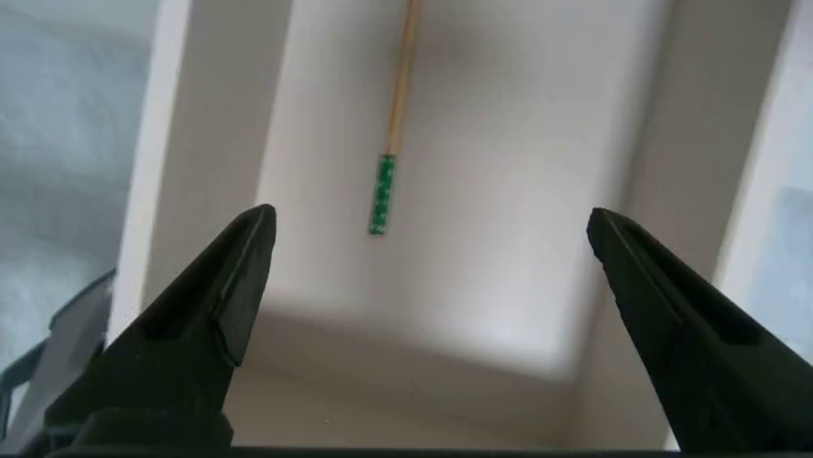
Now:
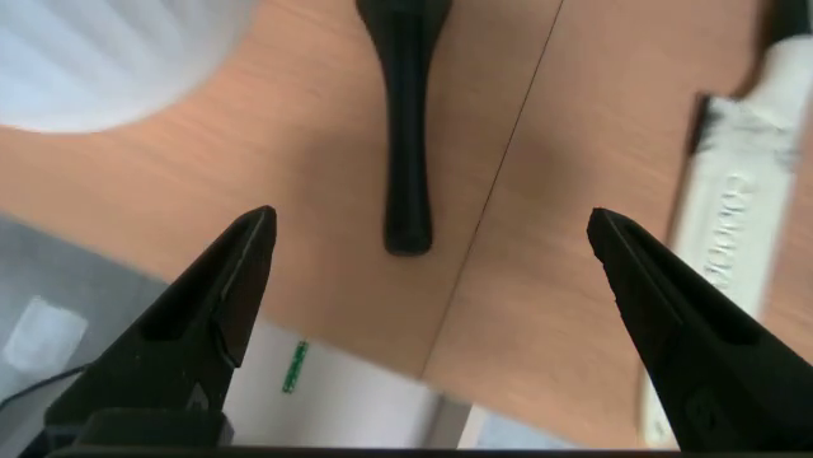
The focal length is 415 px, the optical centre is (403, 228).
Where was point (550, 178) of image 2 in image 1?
out of view
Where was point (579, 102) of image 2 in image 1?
out of view
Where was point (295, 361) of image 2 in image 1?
[371, 192]
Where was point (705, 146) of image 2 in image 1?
out of view
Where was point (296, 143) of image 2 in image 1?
out of view
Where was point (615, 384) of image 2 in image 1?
out of view
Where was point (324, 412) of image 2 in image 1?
[429, 260]
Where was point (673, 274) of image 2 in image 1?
on the gripper
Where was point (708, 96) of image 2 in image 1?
out of view
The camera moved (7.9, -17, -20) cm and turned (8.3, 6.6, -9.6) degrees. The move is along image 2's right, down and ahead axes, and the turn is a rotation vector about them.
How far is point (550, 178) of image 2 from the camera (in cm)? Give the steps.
Same point in image 1: out of view, so can't triangulate
Estimated depth ≈ 20.3 cm
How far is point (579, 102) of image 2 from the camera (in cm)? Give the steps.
Same point in image 1: out of view, so can't triangulate
Estimated depth ≈ 21.2 cm
